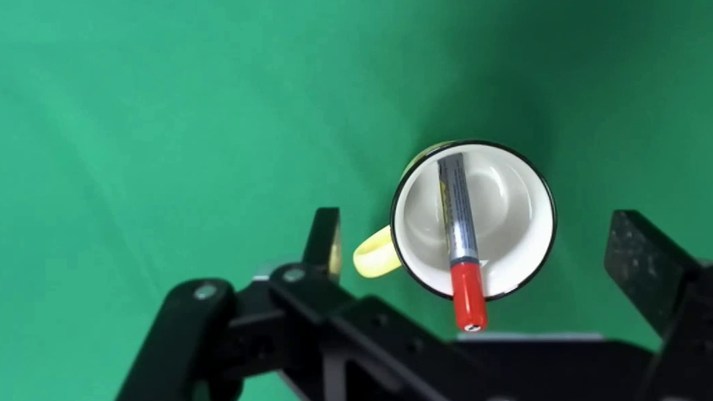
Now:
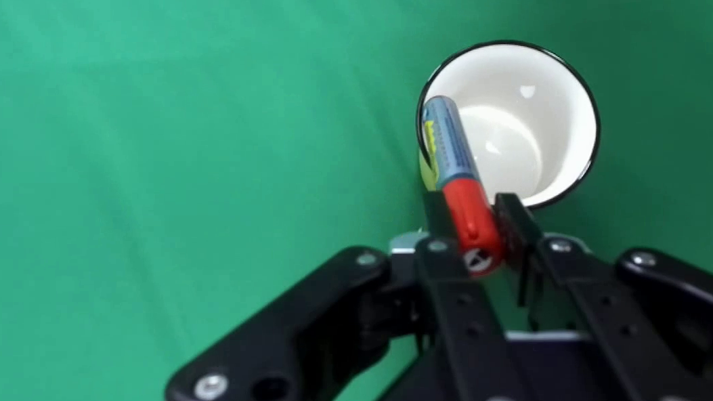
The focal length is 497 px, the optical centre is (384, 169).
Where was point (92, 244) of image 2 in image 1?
[72, 211]
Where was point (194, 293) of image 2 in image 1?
[164, 257]
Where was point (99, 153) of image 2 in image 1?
[66, 128]
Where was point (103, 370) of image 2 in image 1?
[96, 311]
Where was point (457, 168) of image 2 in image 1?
moved
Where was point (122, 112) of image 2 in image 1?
[82, 88]
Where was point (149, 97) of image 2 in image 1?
[106, 74]
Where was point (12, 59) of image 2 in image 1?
out of view
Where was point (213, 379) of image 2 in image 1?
on the gripper
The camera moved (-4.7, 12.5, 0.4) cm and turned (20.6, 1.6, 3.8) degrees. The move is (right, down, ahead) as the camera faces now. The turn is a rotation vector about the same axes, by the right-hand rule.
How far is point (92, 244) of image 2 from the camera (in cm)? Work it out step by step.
In image 1: (72, 211)
Lens distortion: small
Corrected for the turn = (72, 211) rotated by (-20.6, -1.6, -3.8) degrees = (26, 433)
Parallax in y = 433 − 244 = 189 px
Pixels from centre = 433 − 169 = 264 px
Depth = (focal length × move down − pixels from centre × move ahead) / parallax = (497 × 12.5 − 264 × 0.4) / 189 = (6212.5 − 105.6) / 189 = 6106.9 / 189 = 32.3 cm
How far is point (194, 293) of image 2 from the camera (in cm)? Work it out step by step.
In image 1: (164, 257)
Lens distortion: small
Corrected for the turn = (164, 257) rotated by (-20.6, -1.6, -3.8) degrees = (126, 485)
Parallax in y = 485 − 293 = 192 px
Pixels from centre = 485 − 169 = 316 px
Depth = (focal length × move down − pixels from centre × move ahead) / parallax = (497 × 12.5 − 316 × 0.4) / 192 = (6212.5 − 126.4) / 192 = 6086.1 / 192 = 31.7 cm
